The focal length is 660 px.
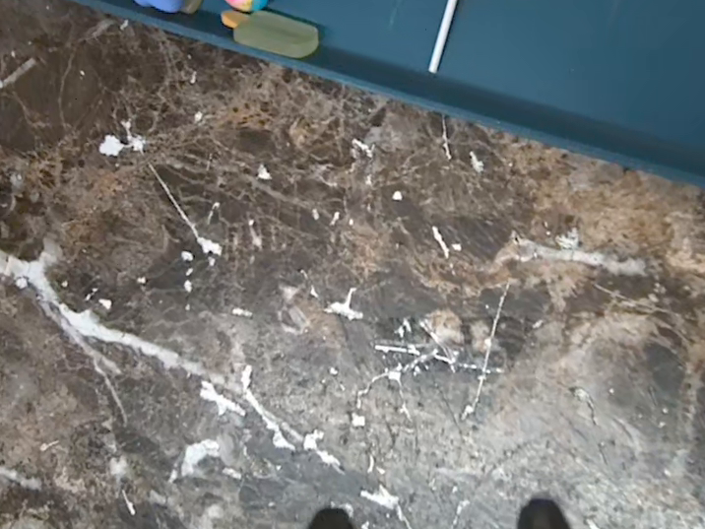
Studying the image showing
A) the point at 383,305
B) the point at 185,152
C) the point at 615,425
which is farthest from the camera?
the point at 185,152

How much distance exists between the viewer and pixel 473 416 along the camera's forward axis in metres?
0.22

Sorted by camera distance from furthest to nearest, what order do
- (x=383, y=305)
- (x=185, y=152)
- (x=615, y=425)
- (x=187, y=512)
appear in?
(x=187, y=512), (x=185, y=152), (x=383, y=305), (x=615, y=425)

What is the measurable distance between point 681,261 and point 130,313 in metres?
0.20

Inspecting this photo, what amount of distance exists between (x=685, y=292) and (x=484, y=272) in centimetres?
6.2

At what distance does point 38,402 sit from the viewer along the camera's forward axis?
0.30 m

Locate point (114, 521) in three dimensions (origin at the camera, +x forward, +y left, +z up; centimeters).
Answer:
(29.0, 9.0, -9.1)

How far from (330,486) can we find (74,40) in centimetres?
18.6

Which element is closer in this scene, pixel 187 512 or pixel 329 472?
pixel 329 472

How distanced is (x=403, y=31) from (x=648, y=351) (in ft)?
0.40

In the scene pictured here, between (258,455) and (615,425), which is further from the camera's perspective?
(258,455)

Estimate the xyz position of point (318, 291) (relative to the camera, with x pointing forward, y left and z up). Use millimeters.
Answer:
(241, 10, -7)

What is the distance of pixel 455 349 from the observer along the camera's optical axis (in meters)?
0.22

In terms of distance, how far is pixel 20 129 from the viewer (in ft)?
0.93

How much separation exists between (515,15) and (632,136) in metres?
0.05

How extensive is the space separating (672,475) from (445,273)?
9.0 centimetres

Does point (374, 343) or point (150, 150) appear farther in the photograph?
point (150, 150)

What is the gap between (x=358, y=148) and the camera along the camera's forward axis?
8.92 inches

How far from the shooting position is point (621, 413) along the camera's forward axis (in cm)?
20.5

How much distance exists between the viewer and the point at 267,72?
237 millimetres

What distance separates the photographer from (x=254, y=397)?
25.7 cm

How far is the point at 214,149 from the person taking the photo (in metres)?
0.25

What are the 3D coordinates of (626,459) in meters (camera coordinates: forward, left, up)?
(0.207, -0.086, -0.055)
